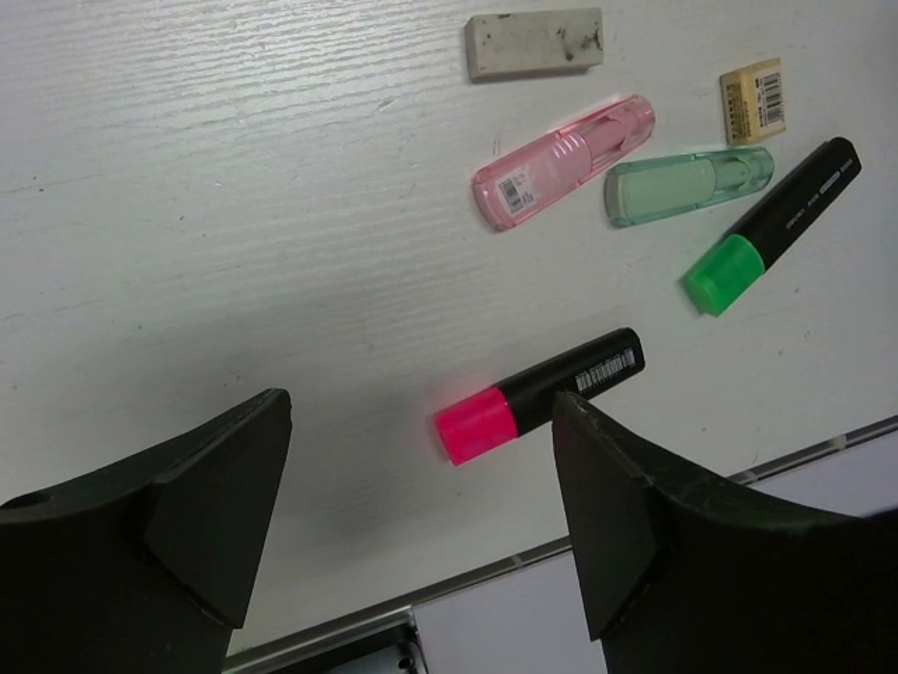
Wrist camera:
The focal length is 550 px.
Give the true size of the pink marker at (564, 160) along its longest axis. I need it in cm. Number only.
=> 8.7
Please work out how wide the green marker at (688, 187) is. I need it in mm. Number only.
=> 25
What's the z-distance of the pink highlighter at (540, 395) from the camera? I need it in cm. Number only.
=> 25.1
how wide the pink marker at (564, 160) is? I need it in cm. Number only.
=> 2.5
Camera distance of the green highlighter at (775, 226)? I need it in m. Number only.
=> 0.261
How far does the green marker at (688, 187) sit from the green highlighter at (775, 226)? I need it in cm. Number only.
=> 5.4
